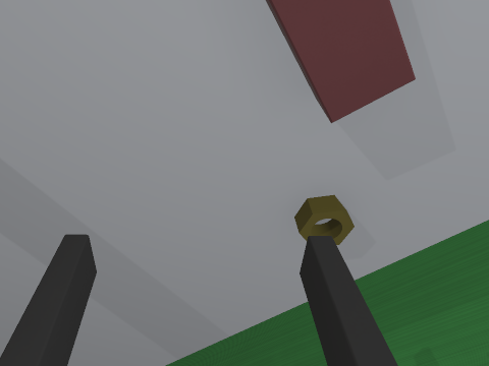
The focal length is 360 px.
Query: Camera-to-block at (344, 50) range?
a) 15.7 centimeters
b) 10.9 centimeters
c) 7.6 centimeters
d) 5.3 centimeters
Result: a
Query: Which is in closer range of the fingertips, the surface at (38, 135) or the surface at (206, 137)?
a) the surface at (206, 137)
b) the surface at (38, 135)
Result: a
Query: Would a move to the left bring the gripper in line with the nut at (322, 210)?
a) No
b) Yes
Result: a
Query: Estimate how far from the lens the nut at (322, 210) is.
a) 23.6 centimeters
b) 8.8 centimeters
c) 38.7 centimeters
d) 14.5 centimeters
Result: a
